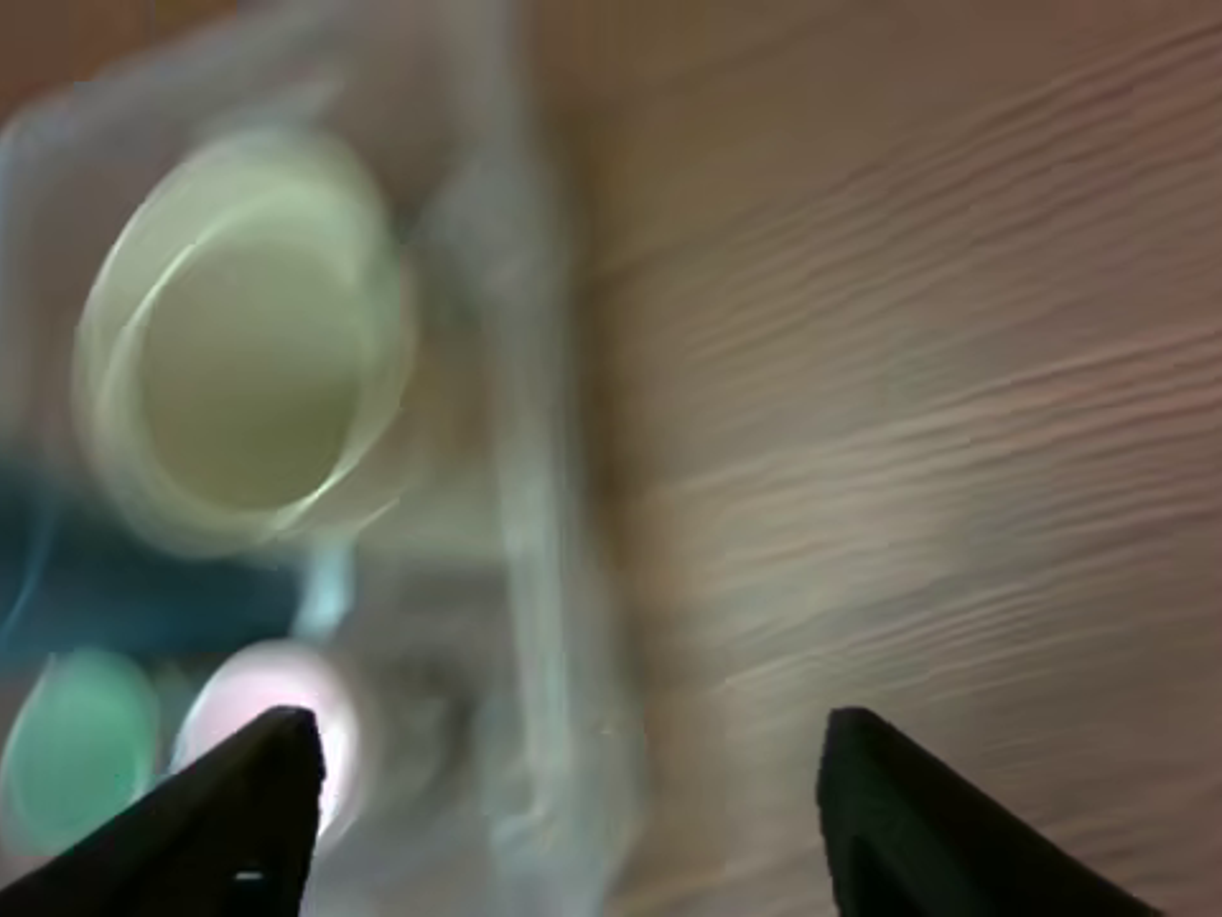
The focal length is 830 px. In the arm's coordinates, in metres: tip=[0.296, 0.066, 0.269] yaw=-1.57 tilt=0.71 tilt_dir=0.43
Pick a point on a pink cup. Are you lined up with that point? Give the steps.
Pink cup: pixel (268, 673)
Where the gripper would land, going straight down: (778, 668)
Offset right in the picture: about -0.180 m
Offset up in the picture: about -0.003 m
Picture right, in the arm's axes = (cos(yaw), sin(yaw)) = (cos(-1.57), sin(-1.57)) = (0.001, -1.000)
Picture up, in the arm's axes = (-sin(yaw), cos(yaw)) = (1.000, 0.001)
Move = offset right * picture right + offset up * picture up = -0.180 * (0.001, -1.000) + (-0.003) * (1.000, 0.001) = (-0.003, 0.180) m
Goal = tip + move = (0.296, 0.066) + (-0.003, 0.180) = (0.293, 0.246) m
Length of the move = sqrt((-0.003)^2 + 0.180^2) = 0.180 m
Lined up (within 0.02 m)? 0.180 >= 0.02, so no
